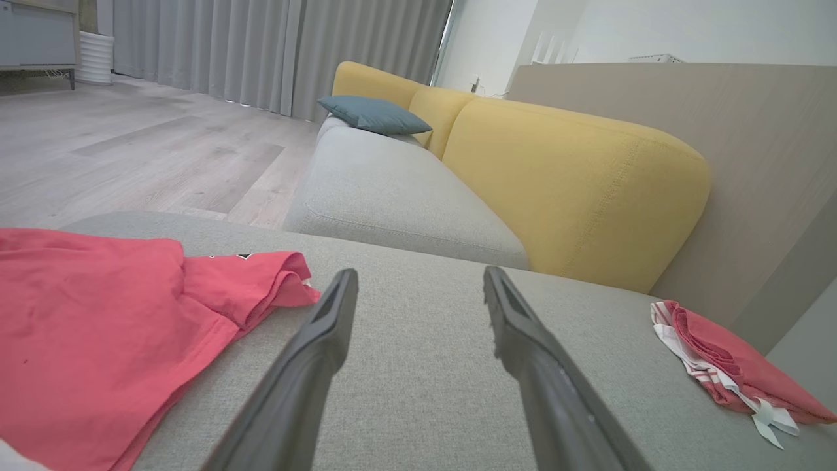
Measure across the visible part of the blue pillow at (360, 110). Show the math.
Actual size: about 65.6 cm
Endpoints: (318, 100), (431, 129)
Size in the image = sqrt((431 - 318)^2 + (129 - 100)^2) = 117 px
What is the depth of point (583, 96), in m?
1.225
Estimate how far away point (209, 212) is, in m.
1.156
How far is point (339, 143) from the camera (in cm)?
113.4
